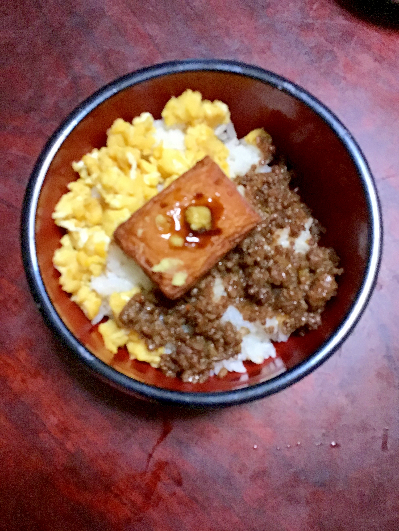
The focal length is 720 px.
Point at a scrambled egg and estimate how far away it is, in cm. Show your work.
Location: (125, 195)
Edge pixels: (76, 301), (188, 89)
Apparent span = √((188 − 76)² + (301 − 89)²) = 240 px
Real span ≈ 10.4 cm
Distance from the camera = focal length × real span / apparent span = 720 × 10.4 / 240 = 31.2 cm
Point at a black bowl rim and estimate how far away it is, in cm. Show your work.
Location: (169, 393)
Edge pixels: (20, 226), (379, 255)
Apparent span = √((379 − 20)² + (255 − 226)²) = 360 px
Real span ≈ 14.2 cm
Distance from the camera = focal length × real span / apparent span = 720 × 14.2 / 360 = 28.4 cm
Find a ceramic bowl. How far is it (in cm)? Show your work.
Location: (316, 182)
Edge pixels: (24, 251), (375, 190)
Apparent span = √((375 − 24)² + (251 − 190)²) = 356 px
Real span ≈ 14.7 cm
Distance from the camera = focal length × real span / apparent span = 720 × 14.7 / 356 = 29.7 cm
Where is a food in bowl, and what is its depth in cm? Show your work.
Location: (223, 292)
Edge pixels: (100, 149), (278, 341)
Apparent span = √((278 − 100)² + (341 − 149)²) = 262 px
Real span ≈ 11.4 cm
Distance from the camera = focal length × real span / apparent span = 720 × 11.4 / 262 = 31.3 cm
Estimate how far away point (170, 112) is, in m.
0.31
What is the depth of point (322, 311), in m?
0.31
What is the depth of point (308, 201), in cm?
32.6
